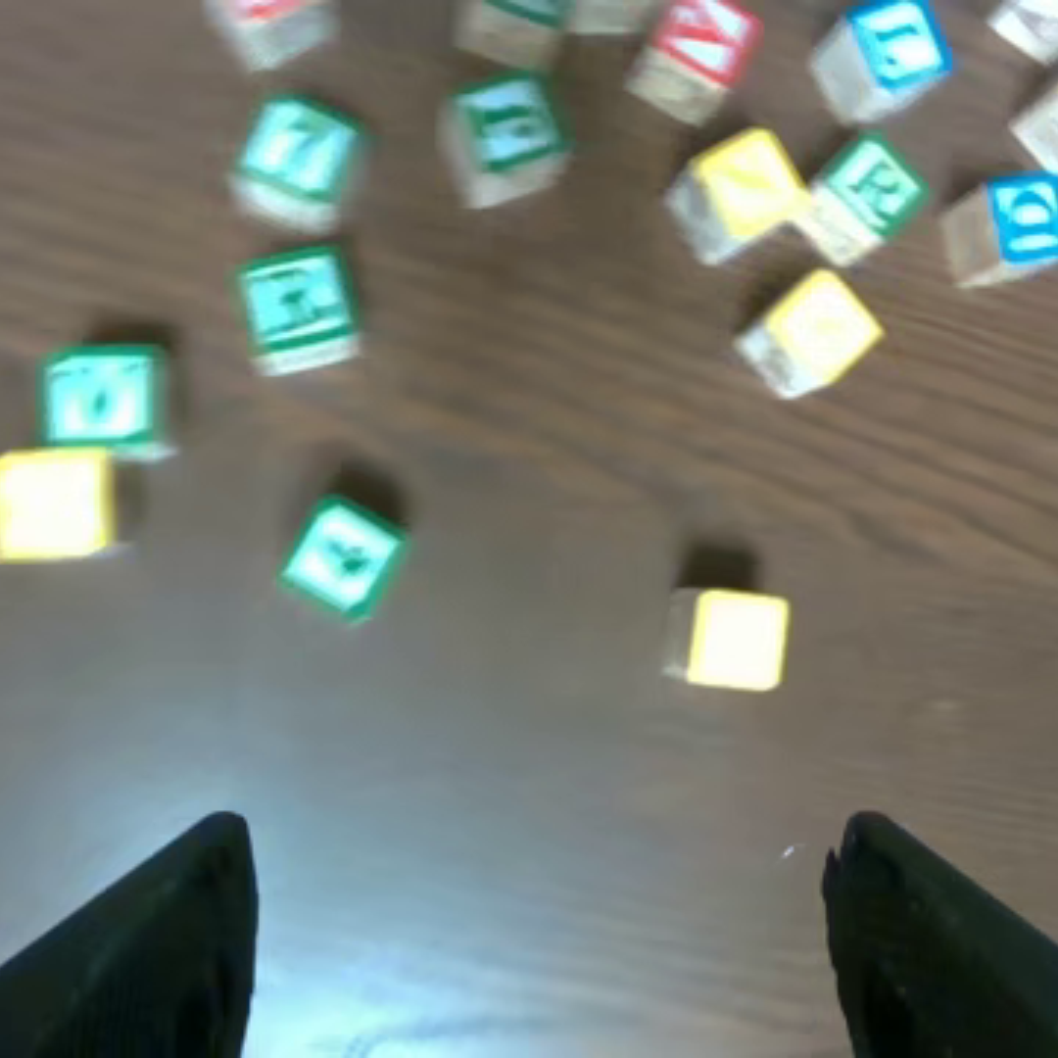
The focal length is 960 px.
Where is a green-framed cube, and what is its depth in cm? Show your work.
Pixel: (348, 553)
Edges: (320, 604), (369, 514)
Apparent size = √((369 - 320)² + (604 - 514)²) = 102 px
Actual size ≈ 3.1 cm
Distance from the camera = focal length · actual size / apparent size = 960 · 3.1 / 102 = 29.2 cm
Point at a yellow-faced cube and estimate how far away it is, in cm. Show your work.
Pixel: (48, 498)
Edges: (45, 449), (50, 558)
Apparent size = √((50 - 45)² + (558 - 449)²) = 109 px
Actual size ≈ 3.2 cm
Distance from the camera = focal length · actual size / apparent size = 960 · 3.2 / 109 = 28.2 cm
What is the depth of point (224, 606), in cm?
31.6
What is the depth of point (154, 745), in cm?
31.0
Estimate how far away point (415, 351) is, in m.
0.330
